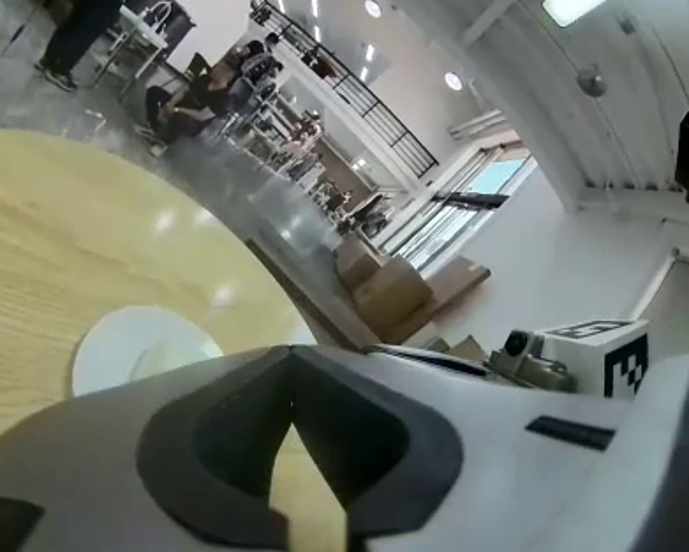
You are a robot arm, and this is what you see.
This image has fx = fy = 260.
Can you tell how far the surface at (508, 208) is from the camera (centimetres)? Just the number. 294.4
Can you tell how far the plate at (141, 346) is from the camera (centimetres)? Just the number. 18.4
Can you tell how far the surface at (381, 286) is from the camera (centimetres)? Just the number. 275.5
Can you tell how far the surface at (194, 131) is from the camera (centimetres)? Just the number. 183.0
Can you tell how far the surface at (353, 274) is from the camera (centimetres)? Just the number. 313.4
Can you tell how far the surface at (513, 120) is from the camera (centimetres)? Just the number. 201.0
